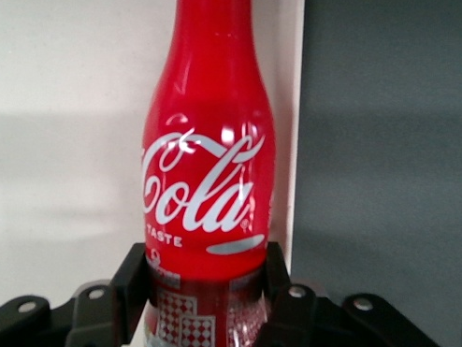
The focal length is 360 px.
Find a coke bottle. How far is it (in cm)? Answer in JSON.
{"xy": [208, 137], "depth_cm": 11.4}
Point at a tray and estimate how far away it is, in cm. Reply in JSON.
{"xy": [48, 6], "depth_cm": 16.6}
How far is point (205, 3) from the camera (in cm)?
11.8
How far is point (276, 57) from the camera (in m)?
0.171
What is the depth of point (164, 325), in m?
0.128
